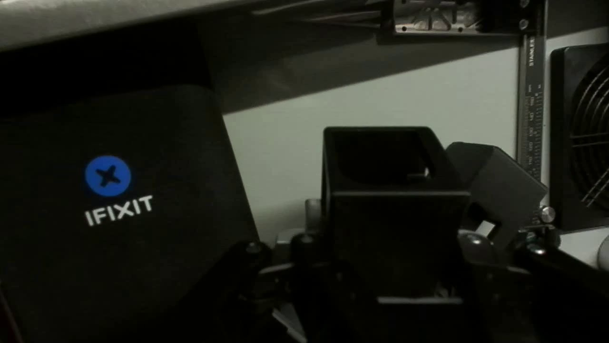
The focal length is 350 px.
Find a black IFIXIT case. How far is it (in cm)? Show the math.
Pixel: (113, 190)
Edges: (93, 97), (143, 324)
Size in the image = sqrt((143 - 93)^2 + (324 - 97)^2) = 232 px
True size ≈ 12.2 cm
Distance = focal length * true size / size in the image = 350 * 12.2 / 232 = 18.4 cm
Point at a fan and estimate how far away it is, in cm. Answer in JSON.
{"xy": [587, 137], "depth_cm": 24.2}
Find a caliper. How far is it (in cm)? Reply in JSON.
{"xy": [530, 109], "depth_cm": 23.8}
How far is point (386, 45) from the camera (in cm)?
21.9
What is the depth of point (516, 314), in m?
0.082
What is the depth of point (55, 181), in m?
0.170
